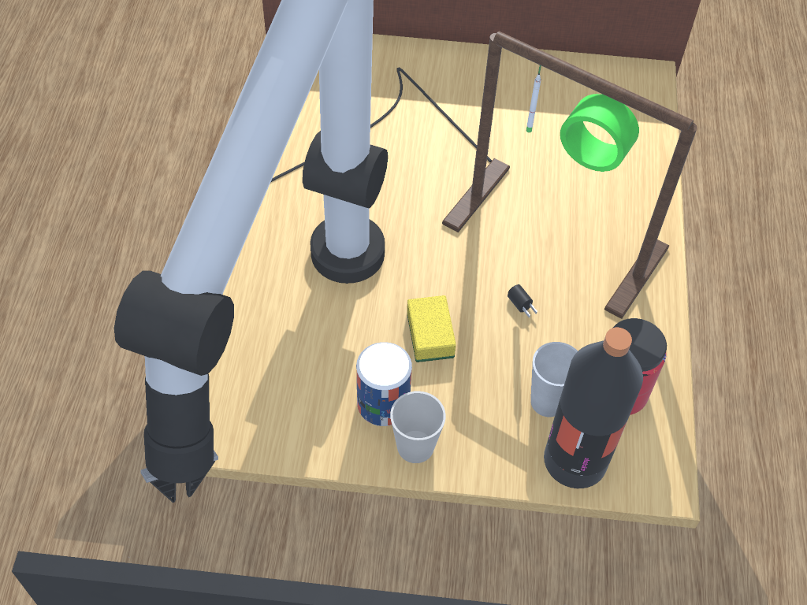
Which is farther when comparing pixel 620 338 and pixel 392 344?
pixel 392 344

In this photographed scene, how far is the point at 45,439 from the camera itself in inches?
92.16

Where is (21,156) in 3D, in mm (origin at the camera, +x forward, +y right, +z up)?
(2787, -977, 374)

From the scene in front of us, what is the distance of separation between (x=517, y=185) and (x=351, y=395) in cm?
47.1

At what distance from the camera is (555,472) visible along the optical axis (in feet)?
4.806

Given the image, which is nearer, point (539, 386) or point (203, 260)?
point (203, 260)

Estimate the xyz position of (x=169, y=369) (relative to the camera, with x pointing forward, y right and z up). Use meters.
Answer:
(1.134, -0.244, -0.069)

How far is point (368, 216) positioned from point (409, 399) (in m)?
0.296

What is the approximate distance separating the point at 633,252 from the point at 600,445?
1.430 feet

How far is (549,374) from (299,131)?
2.019 feet

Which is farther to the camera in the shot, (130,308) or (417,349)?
(417,349)

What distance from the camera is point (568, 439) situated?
4.526 feet

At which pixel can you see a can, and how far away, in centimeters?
(381, 380), 143.1 centimeters

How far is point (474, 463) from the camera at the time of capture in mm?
1489

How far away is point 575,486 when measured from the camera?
4.813 feet

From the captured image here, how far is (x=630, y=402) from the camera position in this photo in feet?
4.238

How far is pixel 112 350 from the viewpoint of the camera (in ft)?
8.104

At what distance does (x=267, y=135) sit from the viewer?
1.144m
